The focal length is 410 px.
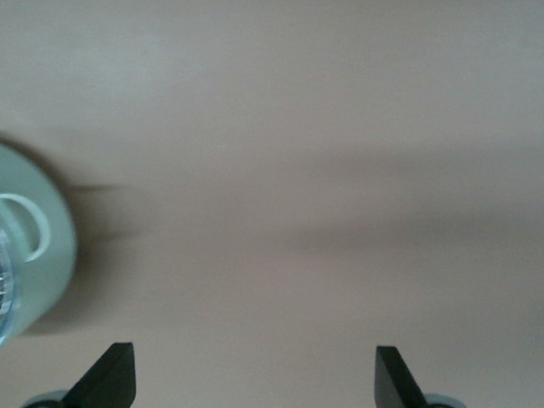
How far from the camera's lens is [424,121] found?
19.00 inches

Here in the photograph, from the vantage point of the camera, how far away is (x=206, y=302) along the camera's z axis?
0.550 meters

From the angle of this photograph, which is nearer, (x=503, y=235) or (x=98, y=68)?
(x=98, y=68)

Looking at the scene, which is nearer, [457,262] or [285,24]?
[285,24]

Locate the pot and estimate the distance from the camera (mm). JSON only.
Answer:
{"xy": [40, 258], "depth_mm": 426}

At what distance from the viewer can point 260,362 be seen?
1.875 ft

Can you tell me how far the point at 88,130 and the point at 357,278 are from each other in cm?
38.2

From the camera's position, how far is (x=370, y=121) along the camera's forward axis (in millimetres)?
485

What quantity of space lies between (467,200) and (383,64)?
199 millimetres

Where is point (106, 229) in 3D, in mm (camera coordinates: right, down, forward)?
(-210, 32, 527)

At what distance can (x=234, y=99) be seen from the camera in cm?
48.3

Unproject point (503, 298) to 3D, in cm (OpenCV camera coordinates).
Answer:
(31.1, 12.7, 53.8)

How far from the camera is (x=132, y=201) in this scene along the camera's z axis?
0.517 metres

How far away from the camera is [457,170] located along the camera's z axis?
1.628ft

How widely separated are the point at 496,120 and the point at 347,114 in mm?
180

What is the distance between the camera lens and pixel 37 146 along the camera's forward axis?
50.3cm

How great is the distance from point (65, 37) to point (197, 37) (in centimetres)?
15.1

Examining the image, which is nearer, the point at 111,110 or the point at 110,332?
the point at 111,110
